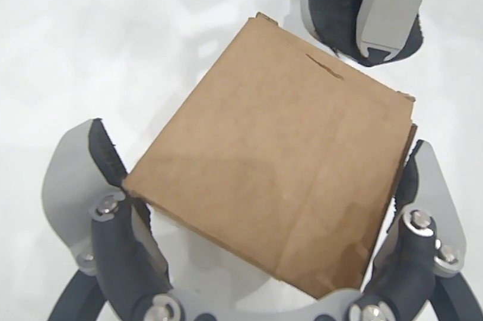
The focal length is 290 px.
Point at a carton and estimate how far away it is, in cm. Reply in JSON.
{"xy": [273, 179], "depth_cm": 9.2}
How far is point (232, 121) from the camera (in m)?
0.096
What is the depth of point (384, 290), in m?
0.064
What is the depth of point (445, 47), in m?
0.264
